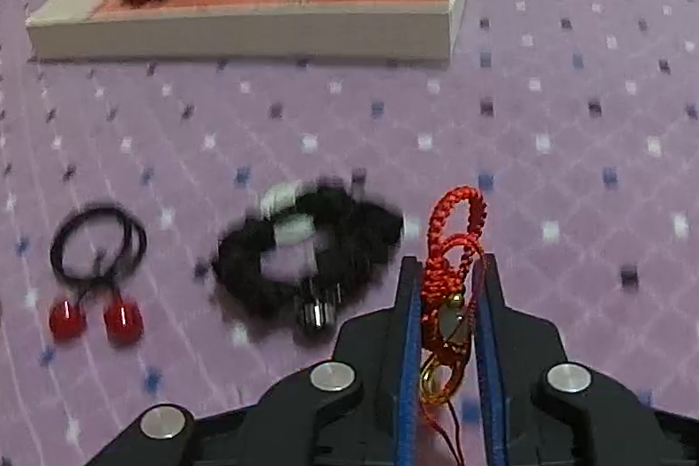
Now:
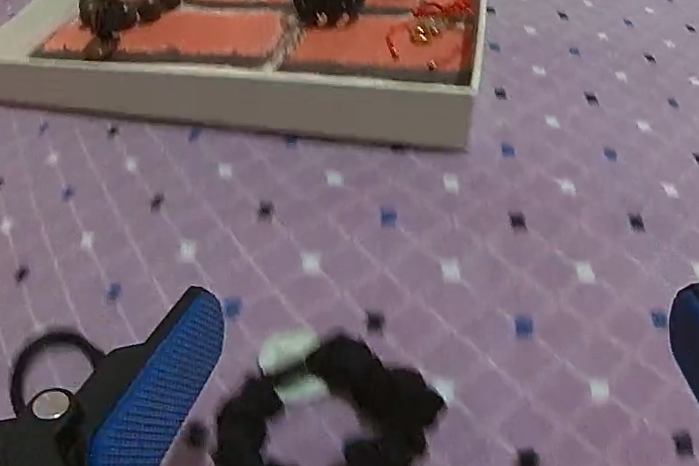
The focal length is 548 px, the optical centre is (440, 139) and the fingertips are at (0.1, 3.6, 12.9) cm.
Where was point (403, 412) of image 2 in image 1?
[366, 226]
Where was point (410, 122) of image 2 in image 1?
[400, 38]
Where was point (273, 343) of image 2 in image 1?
[271, 192]
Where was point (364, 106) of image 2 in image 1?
[360, 27]
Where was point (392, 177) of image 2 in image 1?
[383, 83]
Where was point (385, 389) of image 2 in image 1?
[355, 211]
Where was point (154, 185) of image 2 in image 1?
[186, 102]
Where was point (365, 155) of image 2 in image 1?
[363, 70]
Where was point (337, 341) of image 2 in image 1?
[321, 187]
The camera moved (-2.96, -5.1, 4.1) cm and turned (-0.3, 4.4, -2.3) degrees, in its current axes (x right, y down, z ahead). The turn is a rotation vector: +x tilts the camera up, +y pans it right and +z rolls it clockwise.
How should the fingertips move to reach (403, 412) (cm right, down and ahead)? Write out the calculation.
Match in image 1: (366, 226)
Lens distortion: too large to triangulate
Estimated depth: about 14.1 cm
Right of the camera: about -1.0 cm
Down from the camera: about 7.7 cm
Offset = (right, down, depth) - fingertips = (-1.0, 7.7, 14.1) - (0.1, 3.6, 12.9) = (-1.1, 4.1, 1.2) cm
Would closing now pinch that exact spot? no
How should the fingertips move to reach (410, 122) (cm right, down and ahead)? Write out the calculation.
Match in image 1: (400, 38)
Lens distortion: small
With the camera's turn undone = (400, 38) rotated by (0.3, -4.4, 2.3) degrees = (362, 32)
Disparity in y = 32 - 122 = -90 px
Pixels from centre = 32 - 139 = -107 px
Depth = (focal length * move down - pixels from centre * move ahead) / disparity = (548 * (-5.1) - (-107) * 4.1) / (-90) = (-2794.8 - (-438.7)) / (-90) = -2356.1 / (-90) = 26.2 cm
Right of the camera = (x - centre x) * depth / focal length = (410 - 440) * 26.2 / 548 = -1.4 cm
Down from the camera = (y - centre y) * depth / focal length = (122 - 139) * 26.2 / 548 = -0.8 cm
Offset = (right, down, depth) - fingertips = (-1.4, -0.8, 26.2) - (0.1, 3.6, 12.9) = (-1.5, -4.4, 13.3) cm
Would closing now pinch that exact spot? no
